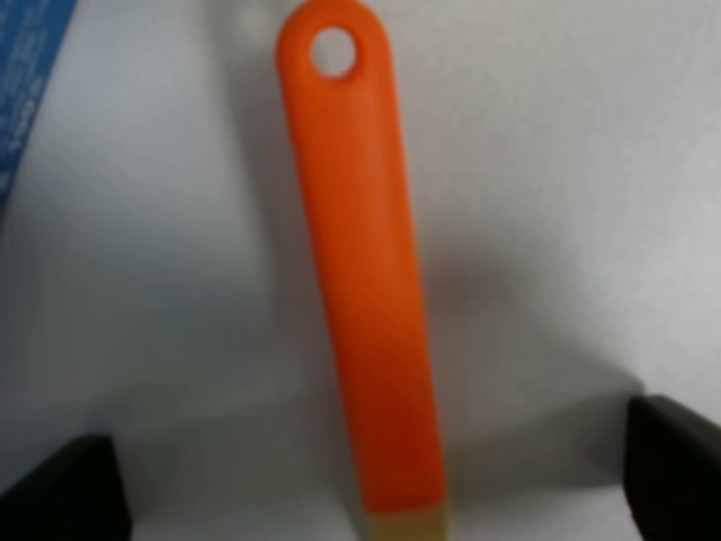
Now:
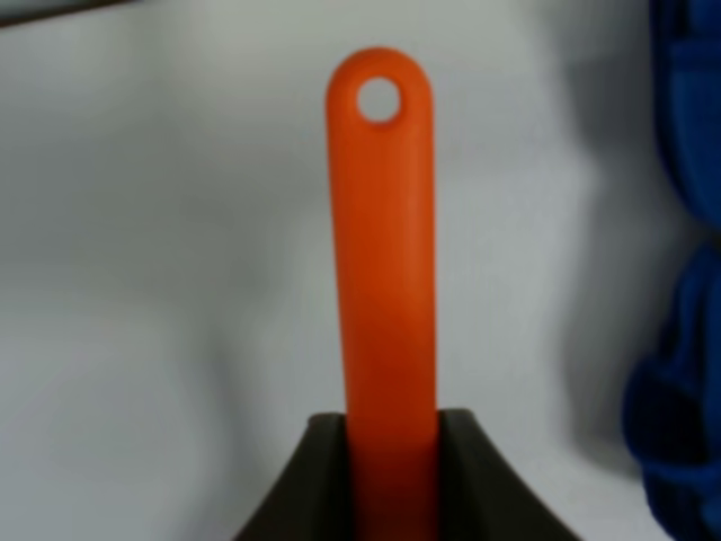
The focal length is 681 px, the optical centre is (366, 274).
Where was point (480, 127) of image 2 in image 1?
out of view
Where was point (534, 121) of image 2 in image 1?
out of view
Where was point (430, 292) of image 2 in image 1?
moved
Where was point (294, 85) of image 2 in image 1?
out of view
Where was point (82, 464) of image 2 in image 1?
out of view
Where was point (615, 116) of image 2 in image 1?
out of view
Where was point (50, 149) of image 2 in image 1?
out of view
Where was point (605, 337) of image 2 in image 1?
out of view
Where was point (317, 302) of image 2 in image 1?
out of view
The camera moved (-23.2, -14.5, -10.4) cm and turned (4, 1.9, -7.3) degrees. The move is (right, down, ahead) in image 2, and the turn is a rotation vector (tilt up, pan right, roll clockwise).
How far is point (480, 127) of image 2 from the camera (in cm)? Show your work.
Match in image 1: out of view, so can't triangulate
Depth: about 16.2 cm
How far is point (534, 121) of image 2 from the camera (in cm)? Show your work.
Match in image 1: out of view, so can't triangulate
Depth: about 16.2 cm
